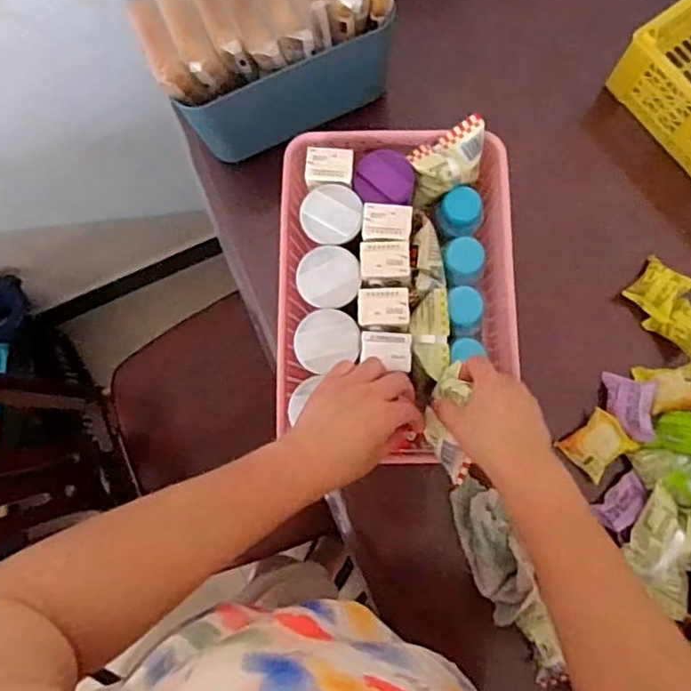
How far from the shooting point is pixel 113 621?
421 millimetres

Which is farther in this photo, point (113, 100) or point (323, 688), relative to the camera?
point (113, 100)

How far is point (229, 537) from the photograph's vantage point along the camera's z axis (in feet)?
1.53

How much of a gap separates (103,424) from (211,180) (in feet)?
1.67

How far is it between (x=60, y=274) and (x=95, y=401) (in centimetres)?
42.7

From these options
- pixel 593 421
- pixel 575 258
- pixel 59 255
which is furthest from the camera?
pixel 59 255

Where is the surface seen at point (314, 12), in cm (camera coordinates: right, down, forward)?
(-2.9, -32.6, 58.0)

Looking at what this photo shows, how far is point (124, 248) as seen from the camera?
4.659 ft

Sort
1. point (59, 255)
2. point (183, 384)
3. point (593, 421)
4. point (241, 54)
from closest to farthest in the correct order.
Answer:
point (241, 54) < point (593, 421) < point (183, 384) < point (59, 255)

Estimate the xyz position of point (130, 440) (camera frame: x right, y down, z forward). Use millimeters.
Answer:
(-352, 149, 1067)

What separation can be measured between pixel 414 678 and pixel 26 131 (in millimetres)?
1070

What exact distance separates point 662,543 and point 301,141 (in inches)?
21.72

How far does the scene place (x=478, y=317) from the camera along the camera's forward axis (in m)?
0.64

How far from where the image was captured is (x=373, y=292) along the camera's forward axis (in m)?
0.61

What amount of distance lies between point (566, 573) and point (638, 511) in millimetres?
275

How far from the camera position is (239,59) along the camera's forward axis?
1.986 feet

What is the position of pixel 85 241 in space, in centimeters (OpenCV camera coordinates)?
(-55.2, -23.2, 134.7)

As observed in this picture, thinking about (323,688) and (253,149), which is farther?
(253,149)

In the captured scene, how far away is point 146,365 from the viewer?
1082mm

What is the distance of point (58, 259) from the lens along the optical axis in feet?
4.36

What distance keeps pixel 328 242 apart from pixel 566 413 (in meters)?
0.34

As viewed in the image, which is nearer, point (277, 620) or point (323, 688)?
point (323, 688)

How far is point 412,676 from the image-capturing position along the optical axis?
39.9 cm
